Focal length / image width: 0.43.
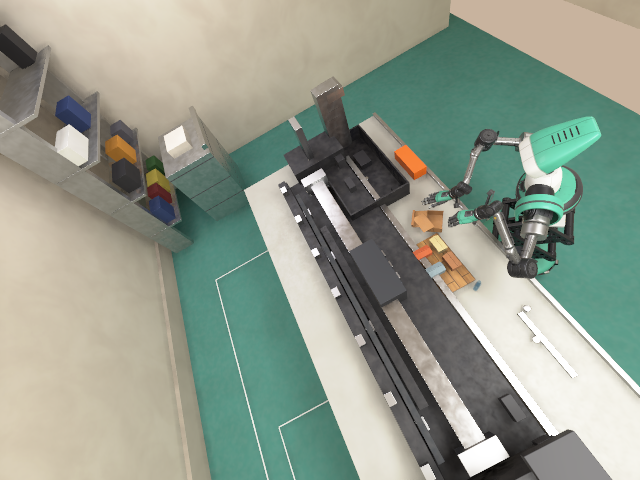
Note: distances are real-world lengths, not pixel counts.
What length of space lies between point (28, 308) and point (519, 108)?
4.429 metres

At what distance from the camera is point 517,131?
290.8cm

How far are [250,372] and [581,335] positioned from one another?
7.699 ft

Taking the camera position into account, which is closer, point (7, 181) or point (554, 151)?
point (554, 151)

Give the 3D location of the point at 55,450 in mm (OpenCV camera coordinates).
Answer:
(-1387, 1104, 1518)

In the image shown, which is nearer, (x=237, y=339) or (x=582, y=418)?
(x=582, y=418)

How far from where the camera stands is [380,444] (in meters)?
1.453

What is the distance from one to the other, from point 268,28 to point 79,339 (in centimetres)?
330.4

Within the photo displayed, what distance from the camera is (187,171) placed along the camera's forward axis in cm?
284.4

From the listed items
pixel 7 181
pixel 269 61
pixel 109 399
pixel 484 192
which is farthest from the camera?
pixel 269 61

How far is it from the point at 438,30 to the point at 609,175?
282.5 centimetres

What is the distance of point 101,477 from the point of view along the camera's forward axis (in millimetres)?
1647

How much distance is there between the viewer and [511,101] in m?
3.089

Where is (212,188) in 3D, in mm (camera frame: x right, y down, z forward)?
(-1160, -556, 3123)

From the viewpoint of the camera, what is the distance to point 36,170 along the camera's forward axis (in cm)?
217.8

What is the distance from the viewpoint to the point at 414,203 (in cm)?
199.9

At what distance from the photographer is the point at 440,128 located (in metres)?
3.196

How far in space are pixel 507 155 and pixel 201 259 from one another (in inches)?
133.76

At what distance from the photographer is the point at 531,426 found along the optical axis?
1.279 metres

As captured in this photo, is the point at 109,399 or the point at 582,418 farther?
the point at 109,399

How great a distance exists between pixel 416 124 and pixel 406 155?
148.9cm

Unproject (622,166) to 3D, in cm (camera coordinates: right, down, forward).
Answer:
(258.3, -62.8, 247.2)

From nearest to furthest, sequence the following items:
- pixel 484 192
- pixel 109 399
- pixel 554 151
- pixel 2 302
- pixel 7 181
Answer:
1. pixel 554 151
2. pixel 2 302
3. pixel 109 399
4. pixel 7 181
5. pixel 484 192
